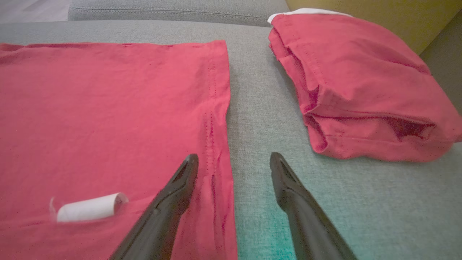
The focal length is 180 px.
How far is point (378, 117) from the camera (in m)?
0.128
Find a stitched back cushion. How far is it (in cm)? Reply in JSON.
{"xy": [162, 12], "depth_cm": 37.3}
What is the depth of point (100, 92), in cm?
14.1
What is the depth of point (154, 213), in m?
0.068
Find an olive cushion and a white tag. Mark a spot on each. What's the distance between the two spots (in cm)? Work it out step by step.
Olive cushion: at (396, 14), depth: about 34.7 cm
White tag: at (90, 209), depth: about 8.4 cm
Difference across the image: about 51.3 cm
Depth difference = 34.7 - 8.4 = 26.3 cm
Distance = sqrt(difference across the image^2 + depth difference^2) = sqrt(51.3^2 + 26.3^2) = 57.6 cm
